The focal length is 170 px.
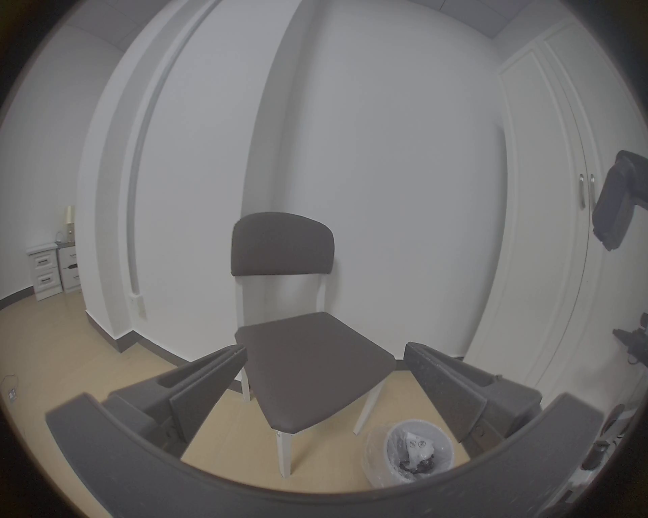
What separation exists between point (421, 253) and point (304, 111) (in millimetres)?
889

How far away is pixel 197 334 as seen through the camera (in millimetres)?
604

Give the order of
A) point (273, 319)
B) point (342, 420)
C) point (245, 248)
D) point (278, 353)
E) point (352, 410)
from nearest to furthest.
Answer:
point (278, 353) < point (245, 248) < point (342, 420) < point (352, 410) < point (273, 319)

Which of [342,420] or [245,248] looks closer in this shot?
[245,248]

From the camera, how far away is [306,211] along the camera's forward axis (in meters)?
0.778

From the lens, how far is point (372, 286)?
0.833 meters

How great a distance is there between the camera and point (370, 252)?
0.802m

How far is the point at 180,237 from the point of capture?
1.743 ft

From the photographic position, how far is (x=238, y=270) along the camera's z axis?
481 mm

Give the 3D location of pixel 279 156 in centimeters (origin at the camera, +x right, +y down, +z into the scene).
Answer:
(-20.7, -48.2, 72.7)

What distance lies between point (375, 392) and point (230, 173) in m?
0.849

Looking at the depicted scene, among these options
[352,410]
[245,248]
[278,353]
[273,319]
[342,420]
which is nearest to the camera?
[278,353]

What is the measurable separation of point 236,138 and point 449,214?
3.154ft

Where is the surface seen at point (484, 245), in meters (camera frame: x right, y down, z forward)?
(0.885, -0.083, 0.756)

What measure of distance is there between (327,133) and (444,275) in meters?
0.910

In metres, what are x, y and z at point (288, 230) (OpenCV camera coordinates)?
(-0.118, -0.098, 0.569)

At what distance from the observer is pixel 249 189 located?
1.746 ft

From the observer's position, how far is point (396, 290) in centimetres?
83.1

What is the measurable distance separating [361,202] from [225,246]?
58.3cm

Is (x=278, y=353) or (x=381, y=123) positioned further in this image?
(x=381, y=123)

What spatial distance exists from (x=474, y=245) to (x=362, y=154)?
2.470 ft

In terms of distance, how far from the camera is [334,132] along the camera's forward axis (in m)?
0.693

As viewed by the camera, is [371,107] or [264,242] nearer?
[264,242]
